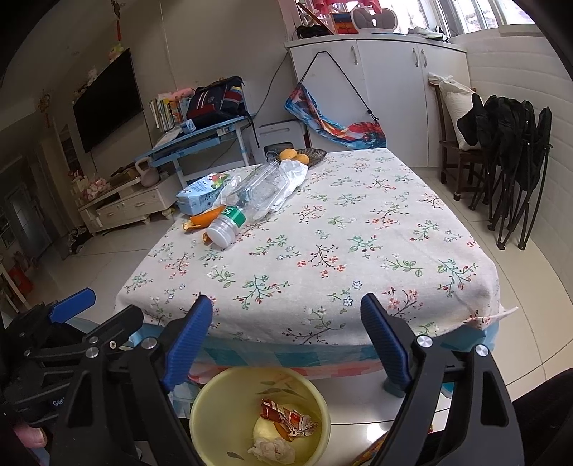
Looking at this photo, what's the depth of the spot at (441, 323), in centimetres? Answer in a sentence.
Seen from the camera, the spot at (441, 323) lies at a depth of 16.6 centimetres.

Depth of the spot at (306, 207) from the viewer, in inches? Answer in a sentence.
The distance between the lens and the spot at (306, 207) is 13.6 inches.

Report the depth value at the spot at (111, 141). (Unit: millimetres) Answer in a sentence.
The distance between the lens and the spot at (111, 141) is 1600 millimetres.

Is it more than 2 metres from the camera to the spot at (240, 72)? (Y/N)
N

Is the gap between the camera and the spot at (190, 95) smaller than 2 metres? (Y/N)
Y

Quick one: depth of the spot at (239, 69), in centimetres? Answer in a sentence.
Measured from the camera, the spot at (239, 69) is 118.7 centimetres away.

